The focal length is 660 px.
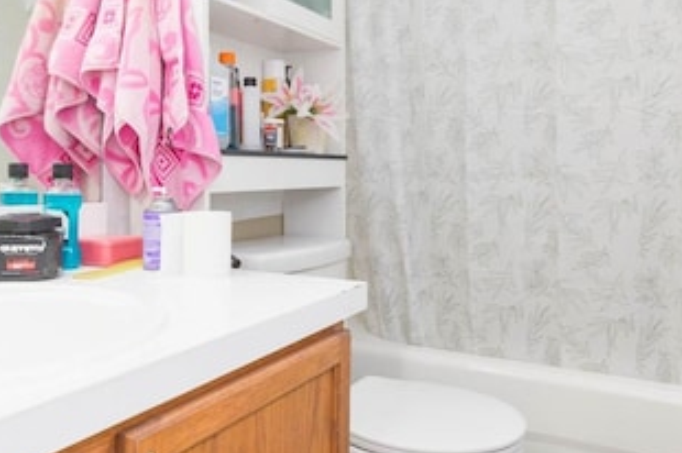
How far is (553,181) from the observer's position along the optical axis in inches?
66.5

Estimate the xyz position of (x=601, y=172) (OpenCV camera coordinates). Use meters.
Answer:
(0.65, -0.14, 1.65)

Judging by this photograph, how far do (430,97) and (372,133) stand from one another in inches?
7.7

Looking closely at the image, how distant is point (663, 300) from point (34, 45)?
59.0 inches

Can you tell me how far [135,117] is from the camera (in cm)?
119

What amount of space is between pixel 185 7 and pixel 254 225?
73 cm

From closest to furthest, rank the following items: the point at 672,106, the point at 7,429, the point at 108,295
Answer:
the point at 7,429
the point at 108,295
the point at 672,106

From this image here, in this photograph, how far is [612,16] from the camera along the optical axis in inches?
63.0

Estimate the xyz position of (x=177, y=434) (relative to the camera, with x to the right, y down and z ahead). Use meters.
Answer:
(-0.16, 0.21, 0.68)

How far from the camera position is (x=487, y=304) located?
5.94ft

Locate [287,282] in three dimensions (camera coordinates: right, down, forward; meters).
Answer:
(-0.09, 0.09, 1.06)

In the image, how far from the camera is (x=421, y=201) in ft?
6.15

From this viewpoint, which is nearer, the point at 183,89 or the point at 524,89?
the point at 183,89

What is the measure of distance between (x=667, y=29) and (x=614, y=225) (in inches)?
19.1

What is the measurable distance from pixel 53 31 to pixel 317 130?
2.43 feet

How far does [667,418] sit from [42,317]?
1.37 metres

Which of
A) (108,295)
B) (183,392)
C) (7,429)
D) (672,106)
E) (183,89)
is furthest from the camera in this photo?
(672,106)

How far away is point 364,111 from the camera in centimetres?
190

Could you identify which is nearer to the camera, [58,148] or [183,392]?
[183,392]

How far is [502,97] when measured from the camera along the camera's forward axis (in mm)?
1736

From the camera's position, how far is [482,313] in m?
1.82

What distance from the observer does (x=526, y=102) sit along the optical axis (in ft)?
5.61

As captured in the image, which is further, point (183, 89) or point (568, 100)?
point (568, 100)
